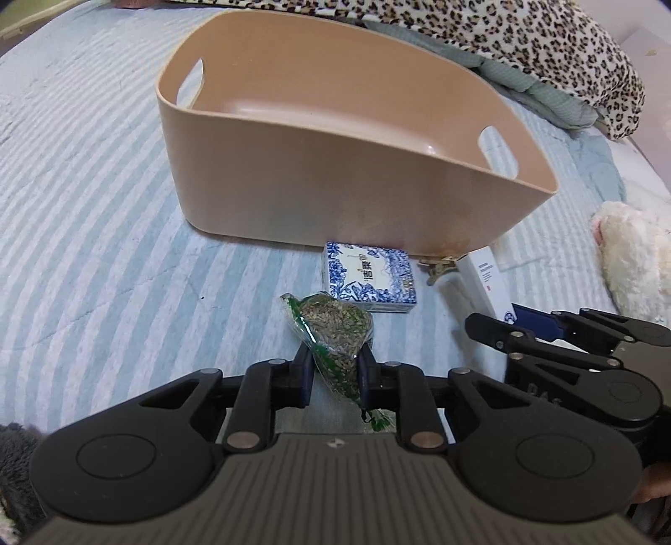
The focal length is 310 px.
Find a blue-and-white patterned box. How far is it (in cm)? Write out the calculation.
Location: (369, 277)
Edges: (325, 270), (414, 281)
Size in pixels = √((414 − 325)² + (281 − 270)²) = 90 px
True size ≈ 6.4 cm
Depth = focal length × true size / size in pixels = 310 × 6.4 / 90 = 22.0 cm
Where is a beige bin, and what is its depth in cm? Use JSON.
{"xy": [336, 176], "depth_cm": 16.1}
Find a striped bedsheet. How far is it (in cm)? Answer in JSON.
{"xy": [105, 252], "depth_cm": 18.4}
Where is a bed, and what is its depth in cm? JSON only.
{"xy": [440, 335], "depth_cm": 22.5}
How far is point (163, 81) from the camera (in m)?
0.129
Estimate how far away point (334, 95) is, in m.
0.303
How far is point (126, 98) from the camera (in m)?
0.264
